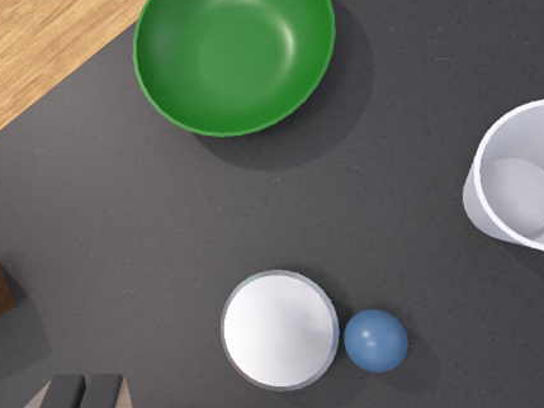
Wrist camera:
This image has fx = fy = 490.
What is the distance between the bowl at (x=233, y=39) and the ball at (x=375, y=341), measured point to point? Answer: That's roughly 269 mm.
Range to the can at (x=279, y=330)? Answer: The depth is 351 mm.
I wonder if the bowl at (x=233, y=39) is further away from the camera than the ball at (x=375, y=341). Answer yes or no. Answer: yes
